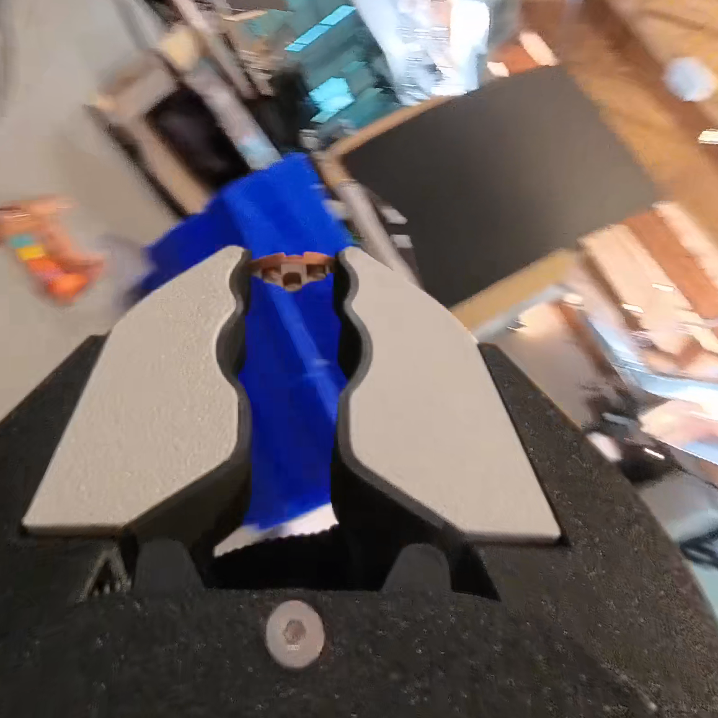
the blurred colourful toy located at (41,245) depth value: 253 mm
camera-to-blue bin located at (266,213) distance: 360 mm
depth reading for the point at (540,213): 731 mm
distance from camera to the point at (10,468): 67 mm
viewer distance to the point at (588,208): 748 mm
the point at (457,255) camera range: 707 mm
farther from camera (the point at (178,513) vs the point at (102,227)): The point at (102,227)
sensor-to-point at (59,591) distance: 57 mm
